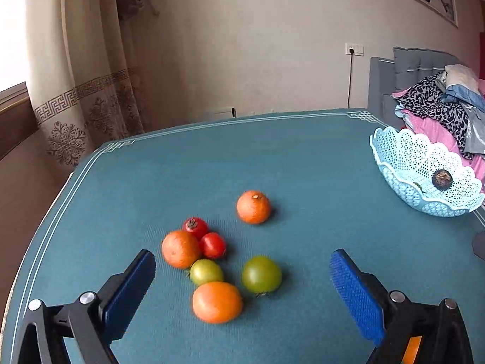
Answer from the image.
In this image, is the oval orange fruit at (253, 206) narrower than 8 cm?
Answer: yes
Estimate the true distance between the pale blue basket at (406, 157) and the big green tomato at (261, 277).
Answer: about 34.4 cm
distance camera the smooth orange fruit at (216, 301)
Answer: about 15.5 cm
